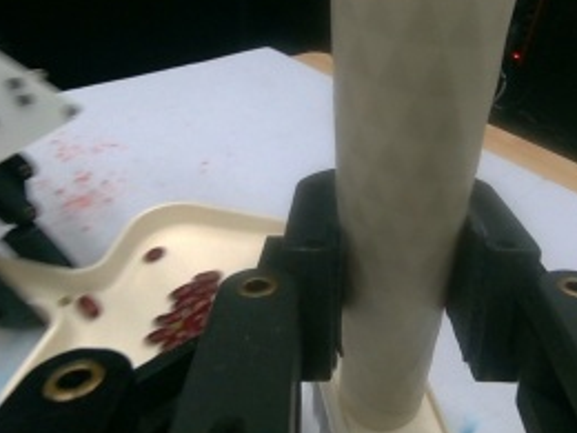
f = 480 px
1. Between the point at x=98, y=320 and the brush handle seen at x=413, y=154, what's closest to the camera? Answer in a sentence.
Pretty sure it's the brush handle seen at x=413, y=154.
2. Who is nearer to the camera, the point at x=318, y=360 or the point at x=167, y=94? Tell me briefly.
Looks like the point at x=318, y=360.
3. If you measured from the camera, how much farther would the point at x=158, y=314 be than the point at x=469, y=294? Answer in a sentence.
Depth difference is 20.4 centimetres.
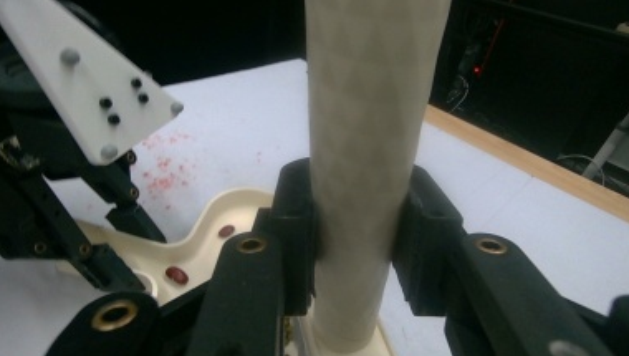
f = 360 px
4. Between the white brush handle seen at x=376, y=80 and the pan seen at x=220, y=212, what's closest to the camera? Answer in a sentence.
Pretty sure it's the white brush handle.
5. Who is nearer to the camera, the point at x=161, y=53 or the point at x=422, y=153? Tell me briefly.
Looks like the point at x=422, y=153.
6. If you measured from the camera, how much farther would the point at x=139, y=154 be than the point at x=398, y=226? Answer in a sentence.
Depth difference is 25.4 centimetres.
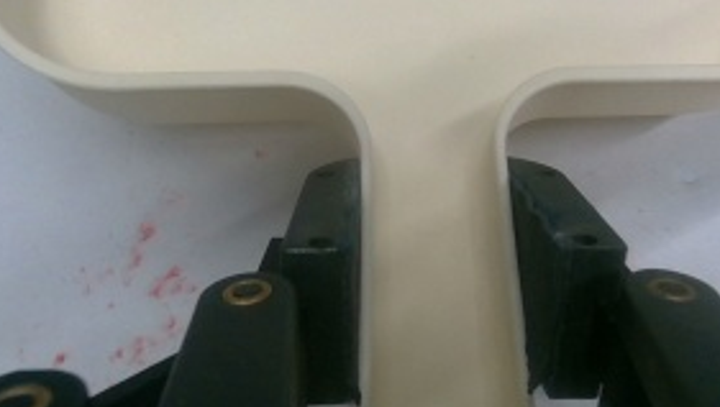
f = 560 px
7. Between the point at x=39, y=147 and the pan seen at x=411, y=14, what's closest to the camera? Answer in a sentence.
Pretty sure it's the pan seen at x=411, y=14.
8. Who is nearer to the camera, the point at x=508, y=331 or the point at x=288, y=362? Tell me briefly.
Looks like the point at x=288, y=362.
